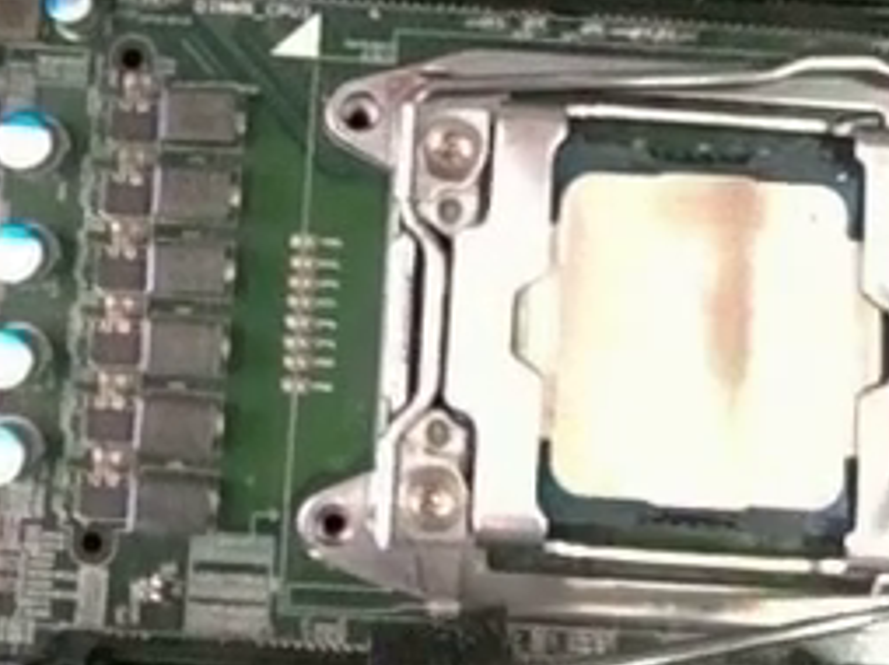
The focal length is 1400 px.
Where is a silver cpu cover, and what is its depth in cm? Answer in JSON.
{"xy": [705, 334], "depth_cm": 18.2}
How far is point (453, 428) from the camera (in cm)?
18.4
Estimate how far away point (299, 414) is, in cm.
18.7
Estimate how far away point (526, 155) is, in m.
0.186
